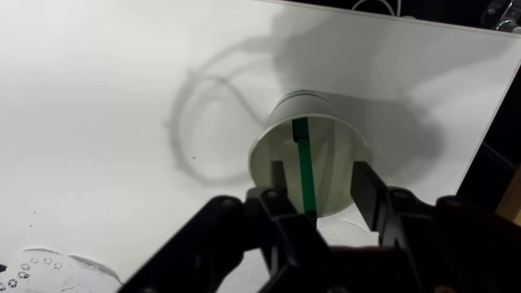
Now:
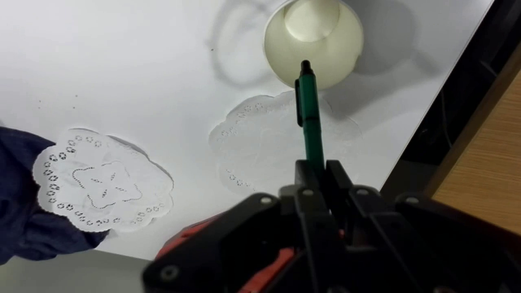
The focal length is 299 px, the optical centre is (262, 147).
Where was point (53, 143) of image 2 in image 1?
[4, 268]
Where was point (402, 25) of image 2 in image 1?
[406, 127]
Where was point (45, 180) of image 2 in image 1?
out of view
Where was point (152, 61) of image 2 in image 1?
[123, 173]
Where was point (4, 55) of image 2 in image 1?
out of view
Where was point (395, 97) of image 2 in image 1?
hidden
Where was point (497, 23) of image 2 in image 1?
hidden
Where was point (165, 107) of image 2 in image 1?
[139, 222]
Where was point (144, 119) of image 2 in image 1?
[115, 236]
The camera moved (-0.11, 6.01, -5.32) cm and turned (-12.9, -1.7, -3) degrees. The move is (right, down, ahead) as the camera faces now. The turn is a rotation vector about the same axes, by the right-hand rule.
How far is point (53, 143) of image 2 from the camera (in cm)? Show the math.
In image 1: (4, 268)
Lens distortion: small
With the camera's turn undone = (4, 268) rotated by (12.9, 1.7, 3) degrees = (29, 181)
Shift in y = 181 - 143 = 38 px
Pixels from centre = 181 - 147 = 34 px
Depth = (focal length · move down - pixels from centre · move ahead) / shift = (299 · 6.01 - 34 · (-5.32)) / 38 = (1796.99 - (-180.88)) / 38 = 1977.87 / 38 = 52.0 cm
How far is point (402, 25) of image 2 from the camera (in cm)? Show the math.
In image 1: (406, 127)
Lens distortion: small
With the camera's turn undone = (406, 127) rotated by (12.9, 1.7, 3) degrees = (426, 65)
Shift in y = 65 - 25 = 40 px
Pixels from centre = 65 - 147 = -82 px
Depth = (focal length · move down - pixels from centre · move ahead) / shift = (299 · 6.01 - (-82) · (-5.32)) / 40 = (1796.99 - 436.24) / 40 = 1360.75 / 40 = 34.0 cm
